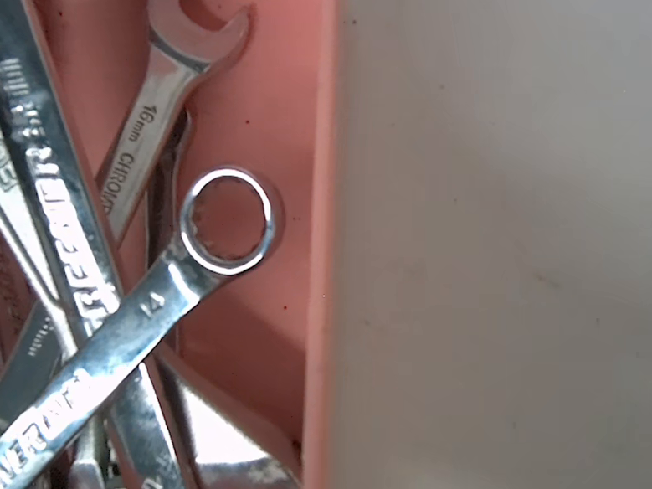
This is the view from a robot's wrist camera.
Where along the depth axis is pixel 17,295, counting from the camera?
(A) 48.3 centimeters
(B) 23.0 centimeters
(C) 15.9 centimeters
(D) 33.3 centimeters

C

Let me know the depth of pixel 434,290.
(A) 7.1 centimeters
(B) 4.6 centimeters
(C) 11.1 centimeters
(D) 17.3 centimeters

D

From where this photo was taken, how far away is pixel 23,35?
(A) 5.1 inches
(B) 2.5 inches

A

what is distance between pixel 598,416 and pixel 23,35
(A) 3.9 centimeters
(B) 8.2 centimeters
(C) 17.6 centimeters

C

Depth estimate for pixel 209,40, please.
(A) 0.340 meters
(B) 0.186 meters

B

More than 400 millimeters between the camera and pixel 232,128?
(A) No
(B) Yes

A

